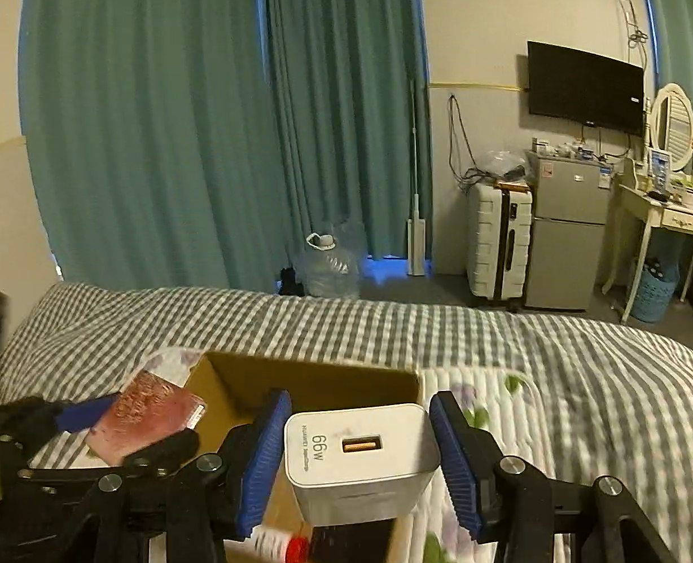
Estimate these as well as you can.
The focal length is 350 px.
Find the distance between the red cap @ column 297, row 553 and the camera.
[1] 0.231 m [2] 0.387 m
[1] 0.231 m
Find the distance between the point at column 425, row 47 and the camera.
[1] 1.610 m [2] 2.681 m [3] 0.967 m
[1] 1.610 m
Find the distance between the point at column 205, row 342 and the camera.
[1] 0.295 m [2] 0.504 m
[2] 0.504 m
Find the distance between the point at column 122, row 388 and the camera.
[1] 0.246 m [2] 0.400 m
[2] 0.400 m
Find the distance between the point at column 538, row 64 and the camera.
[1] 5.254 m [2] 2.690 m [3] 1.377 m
[3] 1.377 m
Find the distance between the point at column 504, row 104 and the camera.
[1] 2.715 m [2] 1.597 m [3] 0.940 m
[2] 1.597 m
